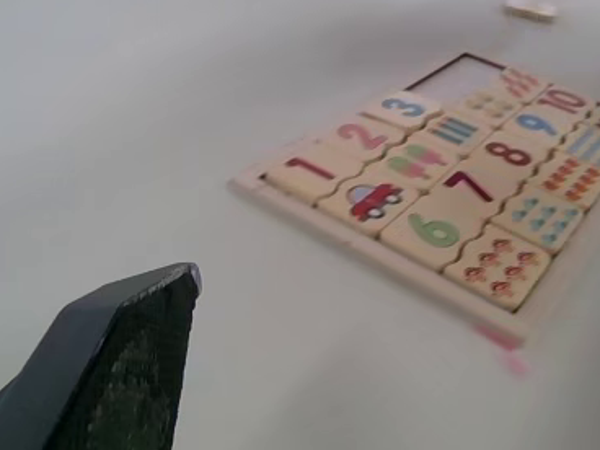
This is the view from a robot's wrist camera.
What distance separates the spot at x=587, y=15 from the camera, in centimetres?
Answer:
Roughly 45.6 cm.
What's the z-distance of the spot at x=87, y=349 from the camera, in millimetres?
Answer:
Roughly 69 mm.
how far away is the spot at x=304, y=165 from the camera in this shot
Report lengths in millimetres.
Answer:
Roughly 268 mm.
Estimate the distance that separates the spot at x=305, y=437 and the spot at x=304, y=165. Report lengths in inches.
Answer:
Roughly 5.0 in.
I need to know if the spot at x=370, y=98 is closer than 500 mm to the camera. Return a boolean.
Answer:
True
